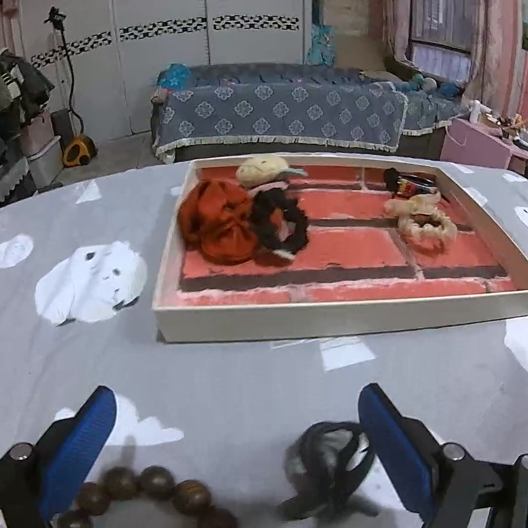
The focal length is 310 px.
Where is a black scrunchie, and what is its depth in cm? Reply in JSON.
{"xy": [267, 202], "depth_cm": 24.0}
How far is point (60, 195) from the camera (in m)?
0.379
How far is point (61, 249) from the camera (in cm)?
28.6
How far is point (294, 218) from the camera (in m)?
0.262
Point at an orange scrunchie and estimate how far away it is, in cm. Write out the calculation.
Location: (213, 216)
Opposite edges: (210, 181), (222, 263)
Size in the image = √((222 - 210)² + (263 - 181)²) = 83 px
True size ≈ 6.8 cm
Distance from the camera = focal length · true size / size in the image = 310 · 6.8 / 83 = 25.4 cm
